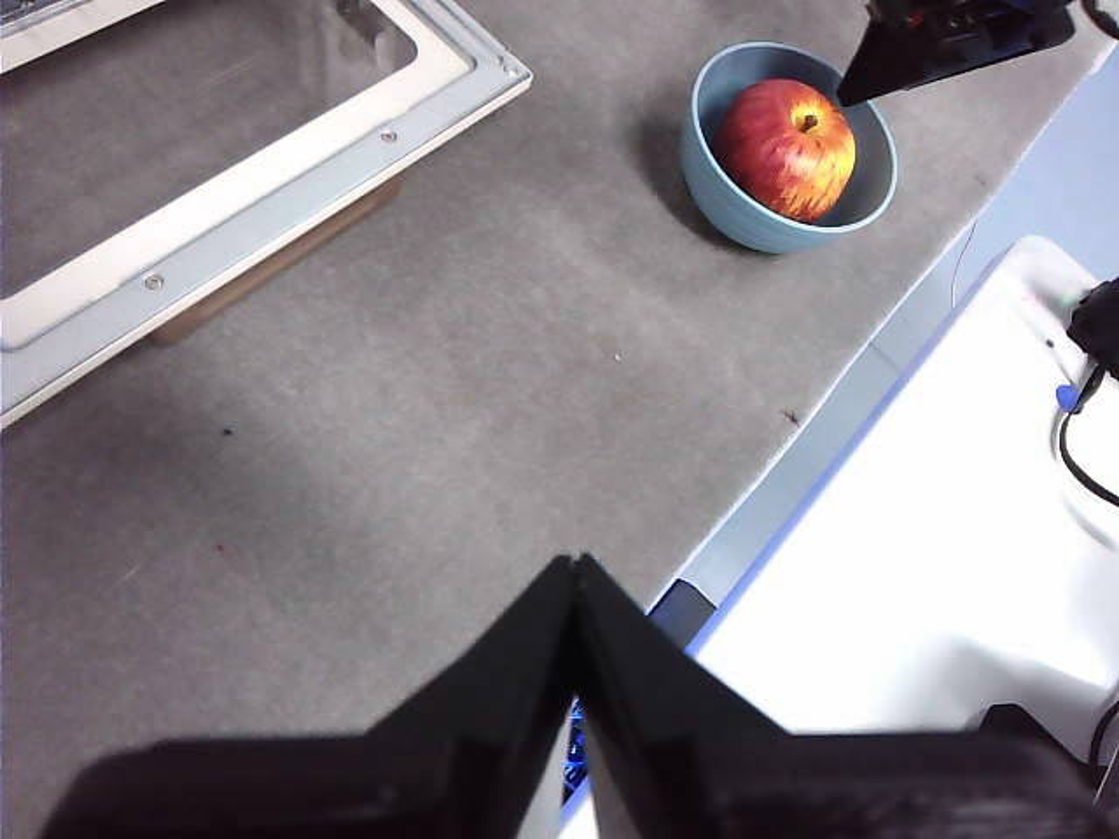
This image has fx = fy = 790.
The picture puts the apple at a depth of 39.9 cm.
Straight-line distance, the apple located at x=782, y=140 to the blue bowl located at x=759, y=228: 4.3 cm.
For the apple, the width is 7.0 cm.
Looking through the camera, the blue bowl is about 41.1 cm away.
